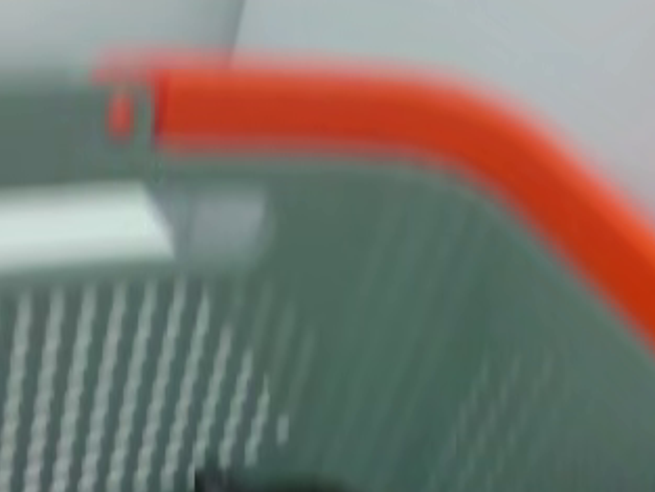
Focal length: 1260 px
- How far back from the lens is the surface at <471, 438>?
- I'd say 450 mm.
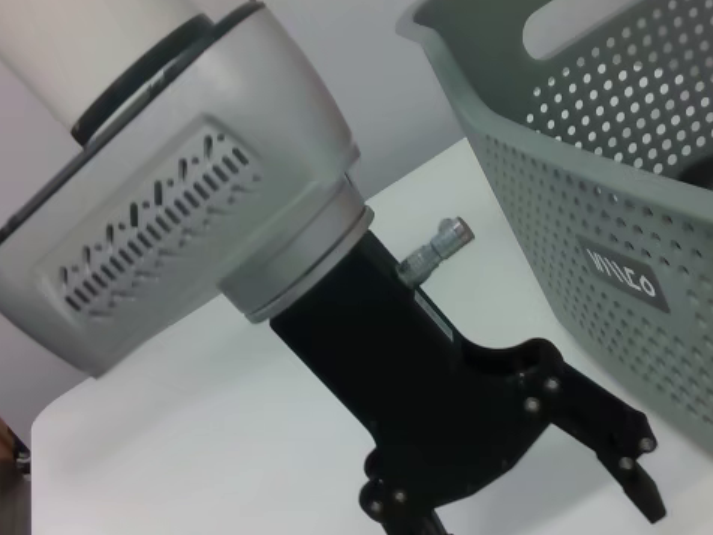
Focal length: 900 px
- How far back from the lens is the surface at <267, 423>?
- I'd say 584 mm.
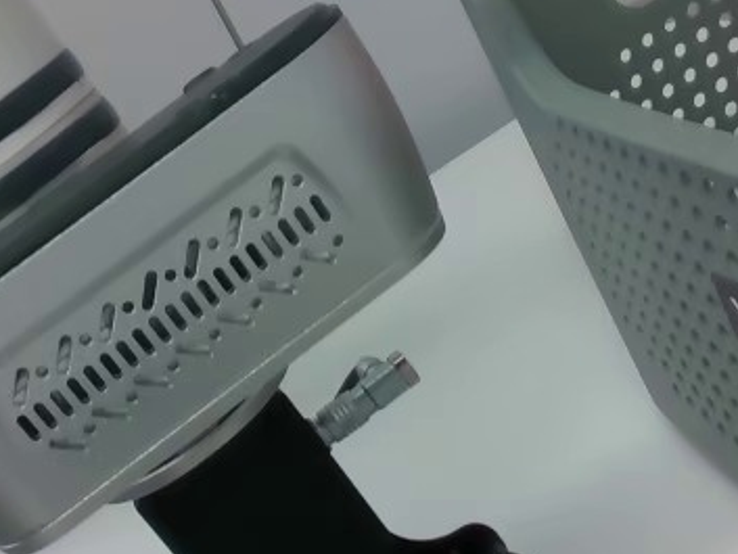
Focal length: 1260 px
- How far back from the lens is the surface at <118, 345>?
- I'd say 226 mm.
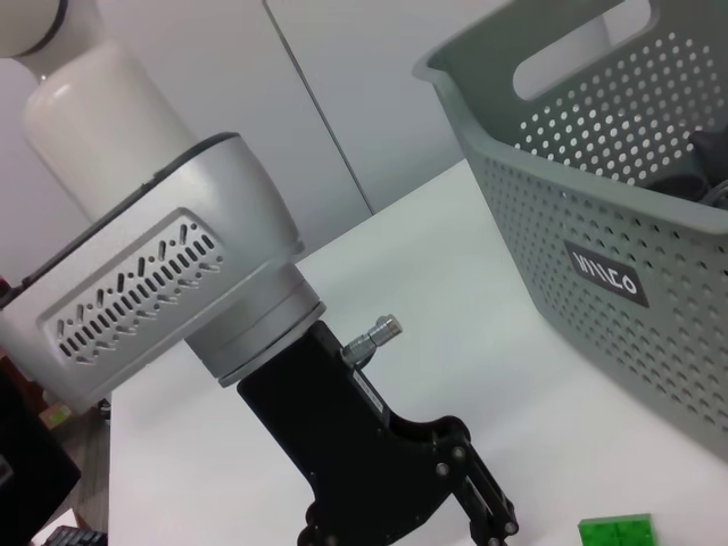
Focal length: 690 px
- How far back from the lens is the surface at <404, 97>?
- I'd say 781 mm.
